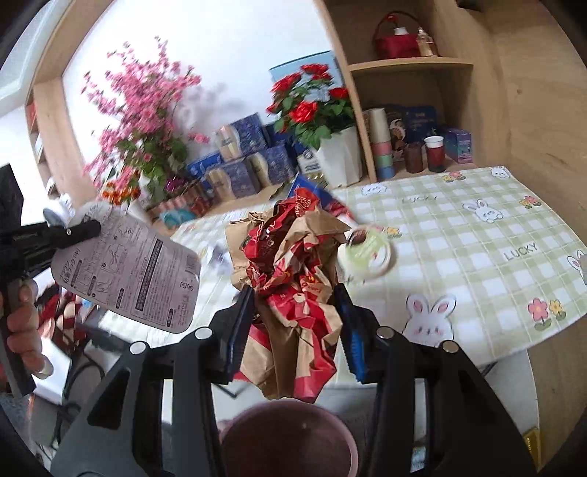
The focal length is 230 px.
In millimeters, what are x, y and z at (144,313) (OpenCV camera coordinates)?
(-155, 82, 188)

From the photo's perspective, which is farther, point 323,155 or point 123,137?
point 123,137

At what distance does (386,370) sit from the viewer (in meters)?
0.06

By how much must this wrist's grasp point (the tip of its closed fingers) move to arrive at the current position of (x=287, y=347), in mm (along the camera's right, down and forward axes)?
(-4, 17, -31)

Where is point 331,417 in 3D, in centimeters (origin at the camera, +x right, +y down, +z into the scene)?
(6.3, 31.0, 29.0)

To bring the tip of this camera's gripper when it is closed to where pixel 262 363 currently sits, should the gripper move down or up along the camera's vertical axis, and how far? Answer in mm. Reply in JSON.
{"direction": "down", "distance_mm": 28}

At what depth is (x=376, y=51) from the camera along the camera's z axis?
2.000ft

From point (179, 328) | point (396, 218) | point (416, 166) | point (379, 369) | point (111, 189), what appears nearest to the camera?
point (379, 369)

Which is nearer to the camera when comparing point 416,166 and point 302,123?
point 302,123

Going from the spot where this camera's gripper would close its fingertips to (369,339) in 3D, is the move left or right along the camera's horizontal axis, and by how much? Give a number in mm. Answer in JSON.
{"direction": "right", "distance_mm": 27}

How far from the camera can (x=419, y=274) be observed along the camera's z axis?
0.31 m

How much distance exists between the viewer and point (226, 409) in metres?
0.62

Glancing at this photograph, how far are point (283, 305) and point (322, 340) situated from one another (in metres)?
0.03

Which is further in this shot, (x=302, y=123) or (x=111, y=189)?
(x=111, y=189)

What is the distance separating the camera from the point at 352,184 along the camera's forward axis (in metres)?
0.73

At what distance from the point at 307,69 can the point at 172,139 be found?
0.82 metres

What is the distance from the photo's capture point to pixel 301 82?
2.011 feet

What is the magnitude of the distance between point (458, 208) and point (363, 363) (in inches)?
19.34

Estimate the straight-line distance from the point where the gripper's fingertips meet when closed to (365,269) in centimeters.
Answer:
22.1

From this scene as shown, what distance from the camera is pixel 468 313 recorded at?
219mm

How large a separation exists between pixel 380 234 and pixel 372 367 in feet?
1.03

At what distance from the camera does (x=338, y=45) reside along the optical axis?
0.45 m

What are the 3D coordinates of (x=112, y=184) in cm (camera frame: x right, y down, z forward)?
(-112.1, -31.4, 103.8)

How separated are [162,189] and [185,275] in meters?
1.11

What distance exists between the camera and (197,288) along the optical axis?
9.89 inches

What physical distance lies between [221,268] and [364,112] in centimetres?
58.7

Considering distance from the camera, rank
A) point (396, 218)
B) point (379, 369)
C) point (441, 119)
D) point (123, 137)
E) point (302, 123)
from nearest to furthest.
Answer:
point (379, 369) → point (396, 218) → point (302, 123) → point (441, 119) → point (123, 137)
